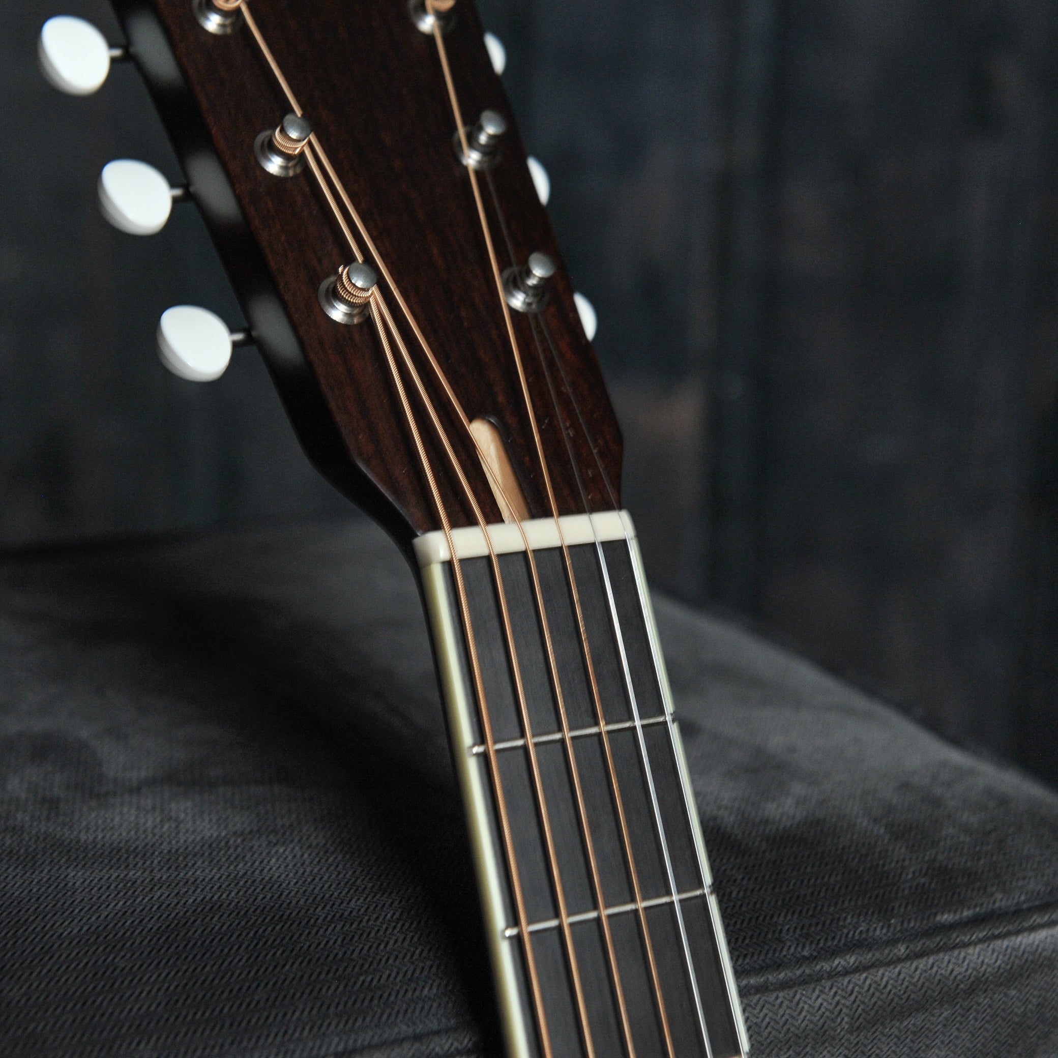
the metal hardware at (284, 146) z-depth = 38.2 cm
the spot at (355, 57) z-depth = 41.3 cm
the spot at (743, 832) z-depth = 41.1 cm
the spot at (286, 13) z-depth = 40.6 cm
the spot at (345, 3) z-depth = 41.8 cm
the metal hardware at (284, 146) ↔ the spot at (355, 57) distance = 4.3 cm
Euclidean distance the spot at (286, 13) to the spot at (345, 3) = 1.8 cm
